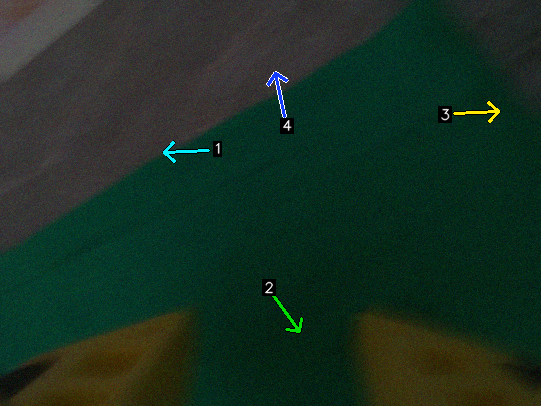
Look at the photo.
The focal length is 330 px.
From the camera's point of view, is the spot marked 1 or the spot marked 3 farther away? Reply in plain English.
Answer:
It would be the spot marked 1.
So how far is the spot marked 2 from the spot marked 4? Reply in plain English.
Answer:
Around 8.1 cm.
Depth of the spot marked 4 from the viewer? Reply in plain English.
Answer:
Around 10.5 cm.
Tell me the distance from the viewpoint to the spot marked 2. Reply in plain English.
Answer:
Maybe 9.9 cm.
